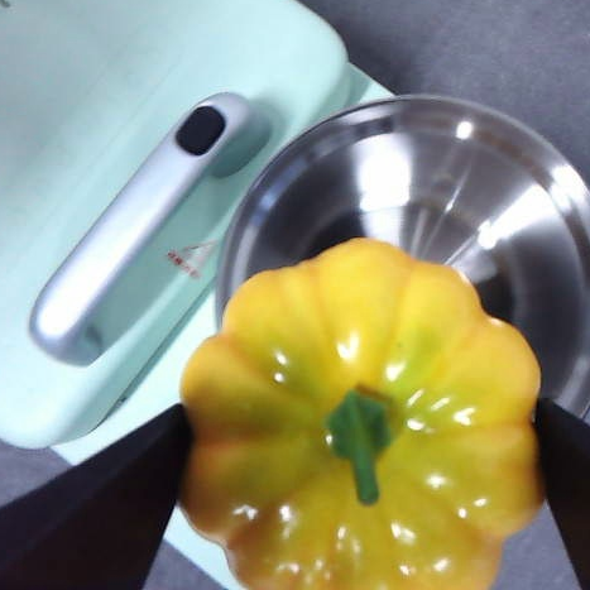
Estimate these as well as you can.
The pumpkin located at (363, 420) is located 21 mm from the end effector's fingertips.
